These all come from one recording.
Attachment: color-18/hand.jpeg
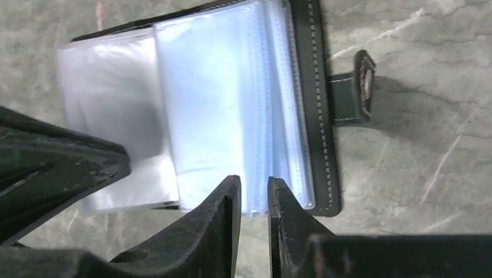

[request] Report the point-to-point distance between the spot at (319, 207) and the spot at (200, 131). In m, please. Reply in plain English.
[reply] Going straight from the spot at (319, 207) to the spot at (200, 131) covers 0.068 m.
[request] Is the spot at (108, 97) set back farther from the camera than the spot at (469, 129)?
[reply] yes
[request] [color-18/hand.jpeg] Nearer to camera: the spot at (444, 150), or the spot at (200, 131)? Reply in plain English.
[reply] Between the spot at (444, 150) and the spot at (200, 131), the one closer to the camera is the spot at (444, 150).
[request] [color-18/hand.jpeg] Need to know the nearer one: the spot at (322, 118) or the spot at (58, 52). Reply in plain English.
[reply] Of the two, the spot at (322, 118) and the spot at (58, 52), the one nearest the camera is the spot at (322, 118).
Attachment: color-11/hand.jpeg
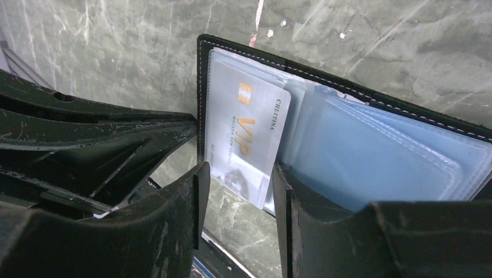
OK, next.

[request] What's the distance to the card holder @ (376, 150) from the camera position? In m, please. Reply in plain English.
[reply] The card holder @ (376, 150) has a depth from the camera of 0.108 m.
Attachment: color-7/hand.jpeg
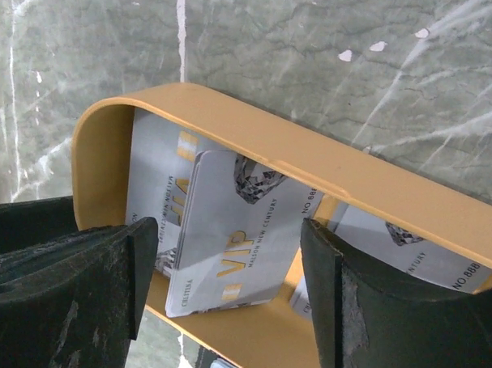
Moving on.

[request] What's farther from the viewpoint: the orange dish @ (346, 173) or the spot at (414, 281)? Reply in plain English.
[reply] Between the orange dish @ (346, 173) and the spot at (414, 281), the more distant from the lens is the orange dish @ (346, 173).
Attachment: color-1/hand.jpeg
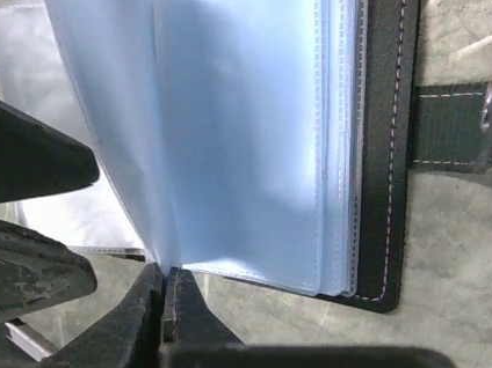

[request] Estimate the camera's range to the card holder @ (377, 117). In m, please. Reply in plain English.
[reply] The distance from the camera to the card holder @ (377, 117) is 0.141 m.
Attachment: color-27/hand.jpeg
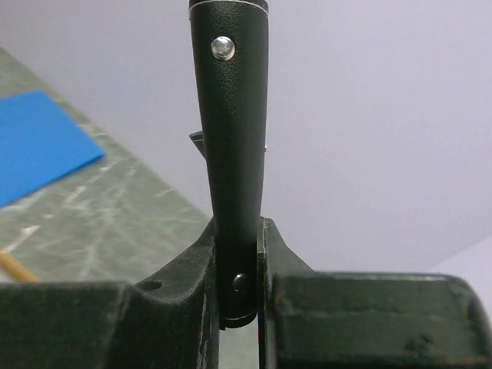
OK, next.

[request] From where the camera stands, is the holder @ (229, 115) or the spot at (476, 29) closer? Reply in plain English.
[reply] In the comparison between the holder @ (229, 115) and the spot at (476, 29), the closer to the camera is the holder @ (229, 115).
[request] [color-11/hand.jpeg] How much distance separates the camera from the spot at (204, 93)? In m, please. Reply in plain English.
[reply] The distance between the lens and the spot at (204, 93) is 0.160 m.
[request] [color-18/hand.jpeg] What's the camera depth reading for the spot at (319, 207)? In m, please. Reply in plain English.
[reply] The spot at (319, 207) sits 0.177 m from the camera.
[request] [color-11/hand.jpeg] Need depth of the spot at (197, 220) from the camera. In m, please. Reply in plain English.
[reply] From the lens, the spot at (197, 220) is about 0.114 m away.
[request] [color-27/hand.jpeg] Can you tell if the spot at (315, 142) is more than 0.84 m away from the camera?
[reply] no
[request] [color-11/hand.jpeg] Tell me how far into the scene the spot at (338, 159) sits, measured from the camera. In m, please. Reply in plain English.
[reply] The depth at the spot at (338, 159) is 0.120 m.
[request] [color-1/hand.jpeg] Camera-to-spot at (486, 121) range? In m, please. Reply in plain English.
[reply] The spot at (486, 121) is at a depth of 0.130 m.
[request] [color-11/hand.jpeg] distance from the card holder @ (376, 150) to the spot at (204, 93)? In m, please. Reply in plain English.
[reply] The Euclidean distance from the card holder @ (376, 150) to the spot at (204, 93) measures 0.105 m.
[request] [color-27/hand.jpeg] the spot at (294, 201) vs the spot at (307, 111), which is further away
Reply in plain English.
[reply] When the spot at (294, 201) and the spot at (307, 111) are compared by camera distance, the farther is the spot at (294, 201).
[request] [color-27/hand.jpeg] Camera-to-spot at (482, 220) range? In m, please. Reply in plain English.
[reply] As far as I can tell, the spot at (482, 220) is 0.669 m from the camera.
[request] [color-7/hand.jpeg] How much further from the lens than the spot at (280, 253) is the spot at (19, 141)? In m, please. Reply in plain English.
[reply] The spot at (19, 141) is farther from the camera than the spot at (280, 253) by 0.073 m.
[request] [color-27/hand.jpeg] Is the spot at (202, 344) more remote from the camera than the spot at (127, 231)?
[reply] no
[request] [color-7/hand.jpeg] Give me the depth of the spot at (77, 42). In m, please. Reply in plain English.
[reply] Looking through the camera, the spot at (77, 42) is about 0.176 m away.
